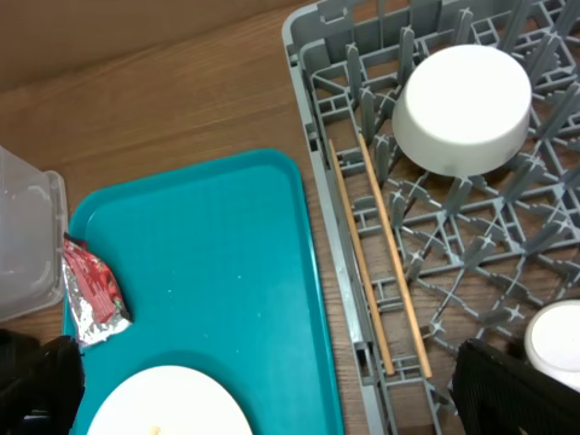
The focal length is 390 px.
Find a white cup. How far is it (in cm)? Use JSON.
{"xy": [459, 116], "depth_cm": 32.5}
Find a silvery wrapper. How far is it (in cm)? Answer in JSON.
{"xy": [92, 331], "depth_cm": 44.0}
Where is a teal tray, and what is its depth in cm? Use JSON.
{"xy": [196, 230], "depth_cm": 46.3}
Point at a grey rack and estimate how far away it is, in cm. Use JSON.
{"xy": [527, 236], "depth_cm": 35.6}
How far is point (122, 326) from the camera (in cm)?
43.6
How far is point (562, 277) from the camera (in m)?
0.339
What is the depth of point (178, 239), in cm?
46.6
